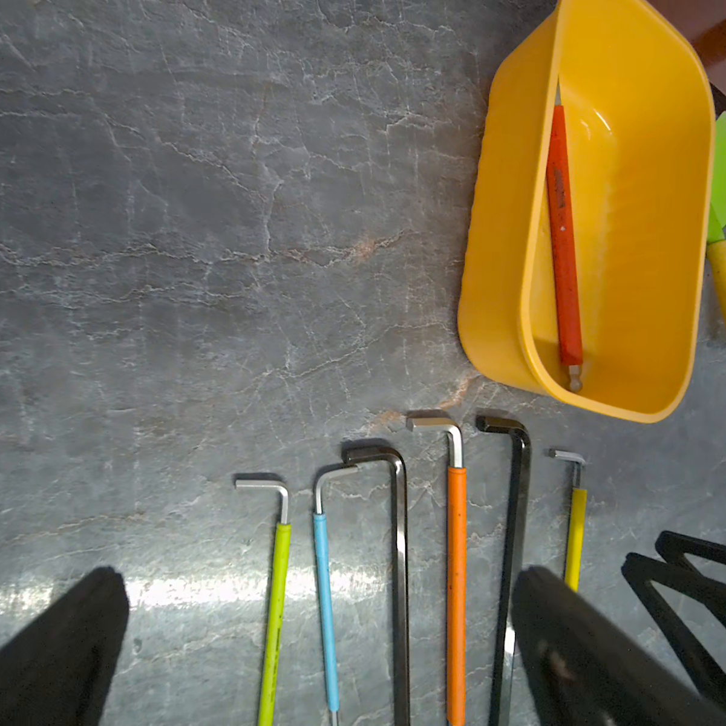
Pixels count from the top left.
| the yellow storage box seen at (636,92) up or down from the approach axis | Up |
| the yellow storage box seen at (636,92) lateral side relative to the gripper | Right |
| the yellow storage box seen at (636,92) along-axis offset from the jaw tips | 11in |
